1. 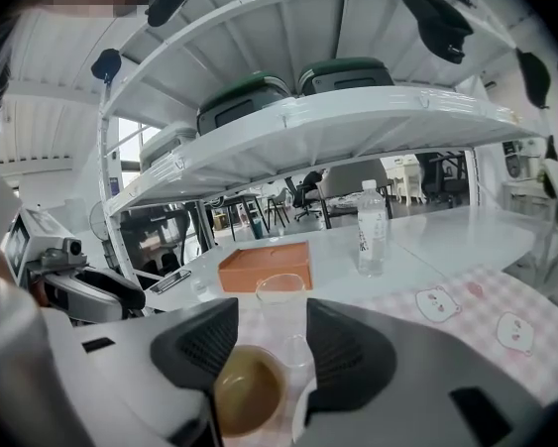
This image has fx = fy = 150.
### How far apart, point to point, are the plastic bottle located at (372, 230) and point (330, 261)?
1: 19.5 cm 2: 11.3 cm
1

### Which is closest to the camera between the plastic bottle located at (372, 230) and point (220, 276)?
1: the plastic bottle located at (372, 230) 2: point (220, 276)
1

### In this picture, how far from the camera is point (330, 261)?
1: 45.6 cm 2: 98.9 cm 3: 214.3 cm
1

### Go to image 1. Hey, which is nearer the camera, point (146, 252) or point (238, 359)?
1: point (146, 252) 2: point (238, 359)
2

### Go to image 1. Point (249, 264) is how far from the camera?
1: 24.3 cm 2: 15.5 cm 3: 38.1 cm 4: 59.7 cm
3

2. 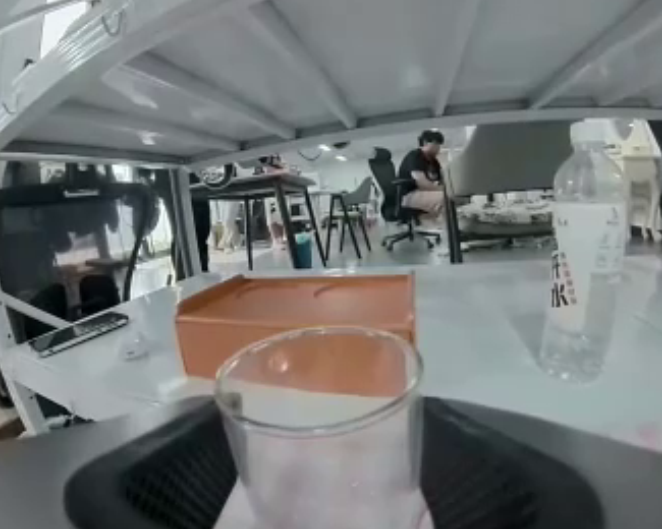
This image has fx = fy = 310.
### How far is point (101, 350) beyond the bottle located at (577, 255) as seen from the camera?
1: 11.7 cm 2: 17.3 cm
2

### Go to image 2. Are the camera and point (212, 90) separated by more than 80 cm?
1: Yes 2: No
2

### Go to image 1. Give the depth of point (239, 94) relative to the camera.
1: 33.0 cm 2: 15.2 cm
1

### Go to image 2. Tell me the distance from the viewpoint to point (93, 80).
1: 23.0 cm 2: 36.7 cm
1

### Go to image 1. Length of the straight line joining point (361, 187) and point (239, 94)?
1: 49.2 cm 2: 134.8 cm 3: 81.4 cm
3

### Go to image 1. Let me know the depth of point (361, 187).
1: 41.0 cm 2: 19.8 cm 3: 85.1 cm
3

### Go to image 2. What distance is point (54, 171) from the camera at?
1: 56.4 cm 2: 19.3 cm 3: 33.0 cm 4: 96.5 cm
1

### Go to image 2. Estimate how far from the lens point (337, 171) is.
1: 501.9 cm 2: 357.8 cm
2

